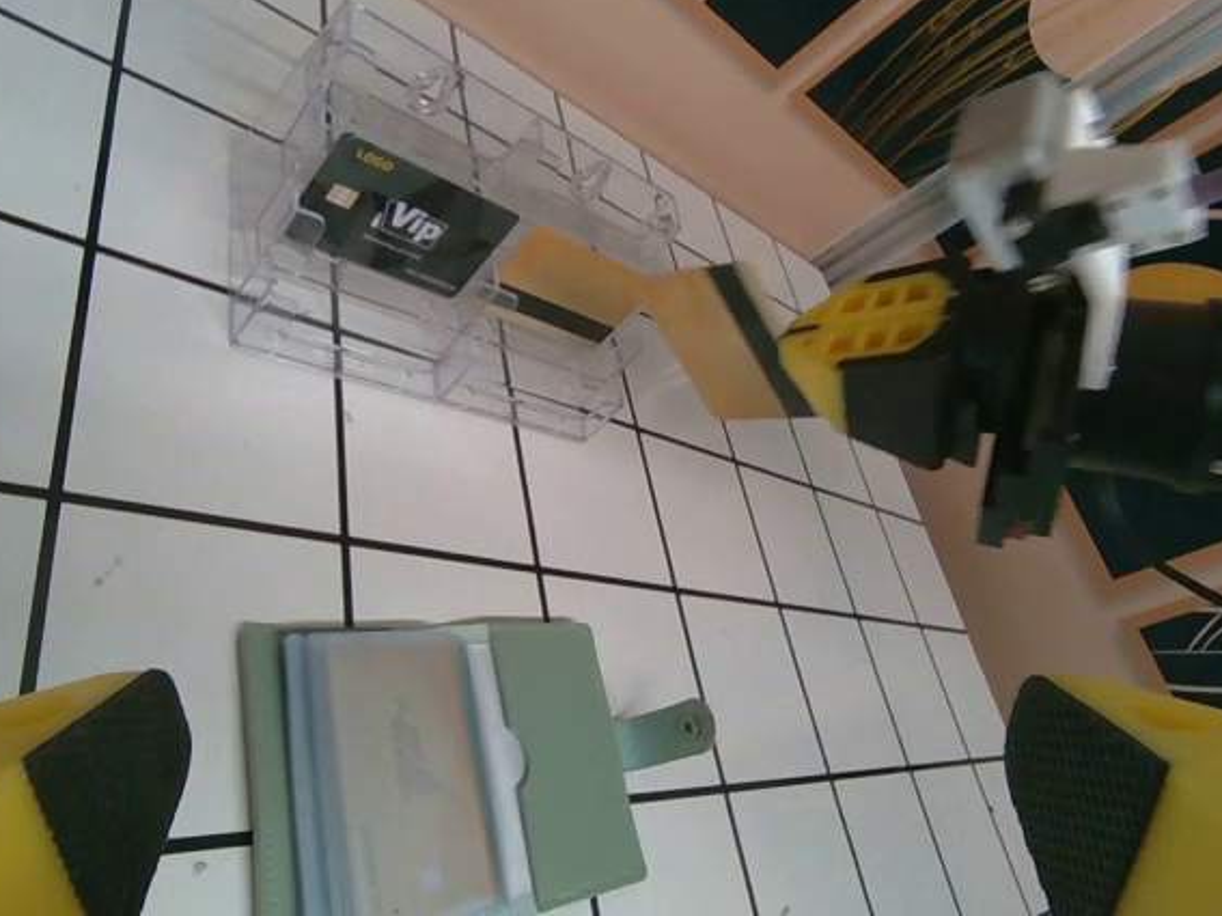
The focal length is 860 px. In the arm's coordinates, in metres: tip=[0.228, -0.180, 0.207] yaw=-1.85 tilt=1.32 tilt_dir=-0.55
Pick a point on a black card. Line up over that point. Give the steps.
Black card: pixel (406, 229)
Where the gripper would land: below the image
Error right in the image ≈ 0.032 m
Error up in the image ≈ 0.259 m
Image right, in the arm's axes = (cos(yaw), sin(yaw)) = (cos(-1.85), sin(-1.85)) = (-0.276, -0.961)
Image up, in the arm's axes = (-sin(yaw), cos(yaw)) = (0.961, -0.276)
Move = error right × image right + error up × image up = 0.032 × (-0.276, -0.961) + 0.259 × (0.961, -0.276) = (0.240, -0.102) m
Target = tip + move = (0.228, -0.180) + (0.240, -0.102) = (0.468, -0.282) m
Distance to move = √(0.240² + (-0.102)²) = 0.261 m
Lined up already (within 0.02 m)? 0.261 ≥ 0.02, so no
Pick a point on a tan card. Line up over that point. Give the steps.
Tan card: pixel (716, 332)
Where the gripper would land: below the image
Error right in the image ≈ 0.134 m
Error up in the image ≈ 0.212 m
Image right, in the arm's axes = (cos(yaw), sin(yaw)) = (cos(-1.85), sin(-1.85)) = (-0.276, -0.961)
Image up, in the arm's axes = (-sin(yaw), cos(yaw)) = (0.961, -0.276)
Move = error right × image right + error up × image up = 0.134 × (-0.276, -0.961) + 0.212 × (0.961, -0.276) = (0.167, -0.187) m
Target = tip + move = (0.228, -0.180) + (0.167, -0.187) = (0.395, -0.367) m
Distance to move = √(0.167² + (-0.187)²) = 0.251 m
Lined up already (within 0.02 m)? 0.251 ≥ 0.02, so no
